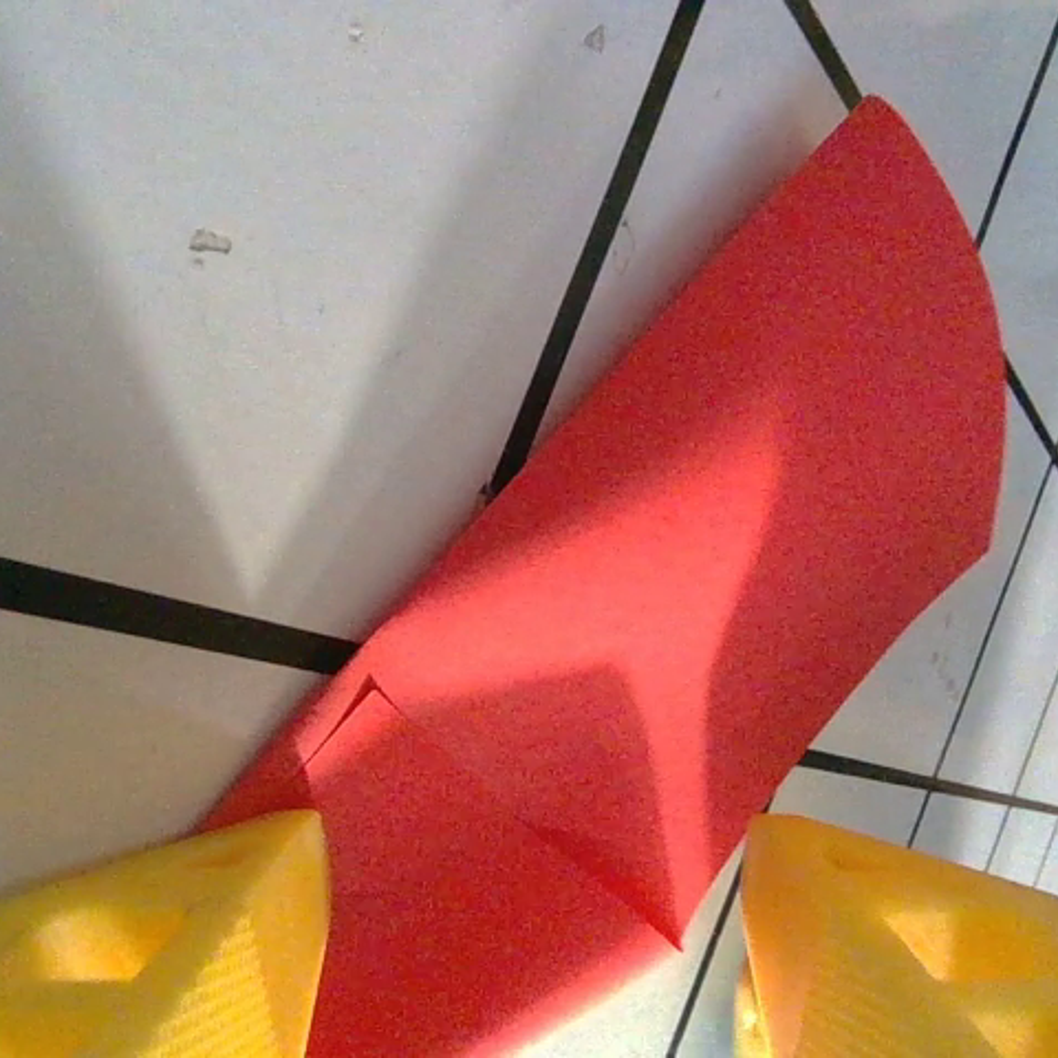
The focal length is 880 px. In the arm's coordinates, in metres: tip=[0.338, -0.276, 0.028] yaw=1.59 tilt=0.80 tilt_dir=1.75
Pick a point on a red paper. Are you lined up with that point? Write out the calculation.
Red paper: pixel (699, 574)
Spot straight below the gripper: (442, 792)
Offset right in the picture: about 0.040 m
Offset up in the picture: about 0.018 m
Picture right, in the arm's axes = (cos(yaw), sin(yaw)) = (cos(1.59), sin(1.59)) = (-0.019, 1.000)
Picture up, in the arm's axes = (-sin(yaw), cos(yaw)) = (-1.000, -0.019)
Move = offset right * picture right + offset up * picture up = 0.040 * (-0.019, 1.000) + 0.018 * (-1.000, -0.019) = (-0.019, 0.040) m
Goal = tip + move = (0.338, -0.276) + (-0.019, 0.040) = (0.319, -0.236) m
Length of the move = sqrt((-0.019)^2 + 0.040^2) = 0.044 m
Lined up (within 0.02 m)? 0.044 >= 0.02, so no
